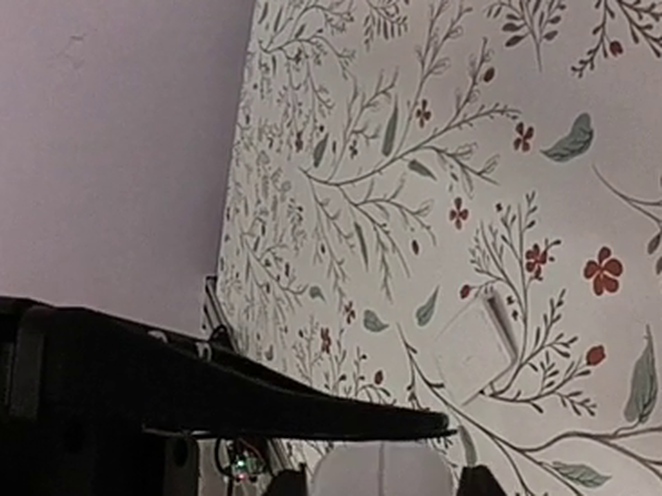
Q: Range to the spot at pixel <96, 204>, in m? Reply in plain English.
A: The camera sees the spot at pixel <96, 204> at a depth of 0.732 meters.
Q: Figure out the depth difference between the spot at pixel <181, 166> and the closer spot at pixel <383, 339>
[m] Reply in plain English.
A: Subtracting the depth of the spot at pixel <383, 339> from that of the spot at pixel <181, 166> gives 0.398 meters.
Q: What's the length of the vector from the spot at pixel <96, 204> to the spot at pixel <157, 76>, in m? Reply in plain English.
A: The Euclidean distance from the spot at pixel <96, 204> to the spot at pixel <157, 76> measures 0.177 meters.
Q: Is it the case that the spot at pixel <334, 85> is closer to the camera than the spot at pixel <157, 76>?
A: Yes.
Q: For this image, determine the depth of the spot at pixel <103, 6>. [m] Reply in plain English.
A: In camera coordinates, the spot at pixel <103, 6> has a depth of 0.642 meters.
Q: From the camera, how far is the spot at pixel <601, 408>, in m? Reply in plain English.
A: From the viewpoint of this photo, the spot at pixel <601, 408> is 0.193 meters away.
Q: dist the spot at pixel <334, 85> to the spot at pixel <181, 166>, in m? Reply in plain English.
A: The actual distance between the spot at pixel <334, 85> and the spot at pixel <181, 166> is close to 0.371 meters.
